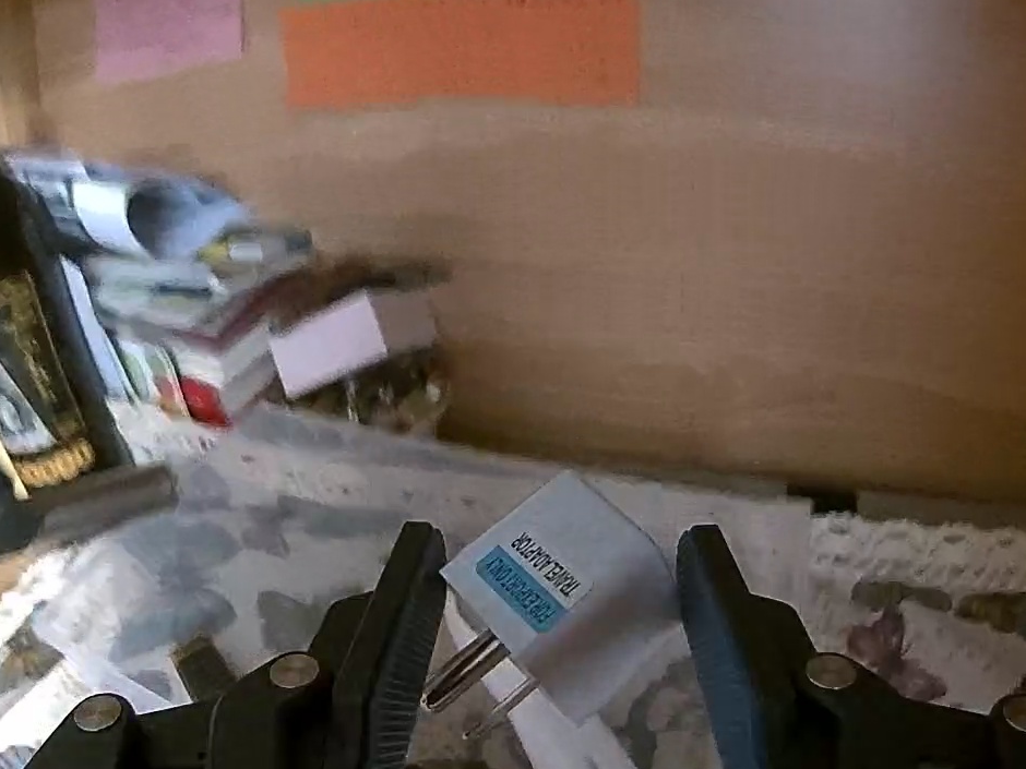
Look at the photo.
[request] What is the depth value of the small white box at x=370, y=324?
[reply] About 332 mm.
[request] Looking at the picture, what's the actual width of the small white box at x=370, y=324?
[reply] About 37 mm.
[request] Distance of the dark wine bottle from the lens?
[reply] About 244 mm.
